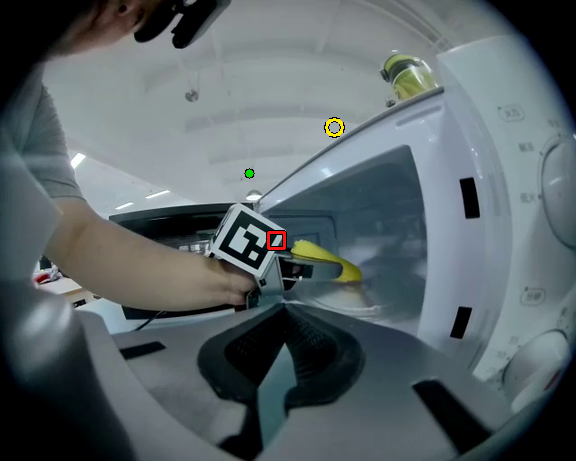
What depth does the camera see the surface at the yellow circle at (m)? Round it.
about 2.9 m
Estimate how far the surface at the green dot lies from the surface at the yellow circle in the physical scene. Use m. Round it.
about 3.1 m
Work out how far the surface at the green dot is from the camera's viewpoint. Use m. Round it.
about 4.6 m
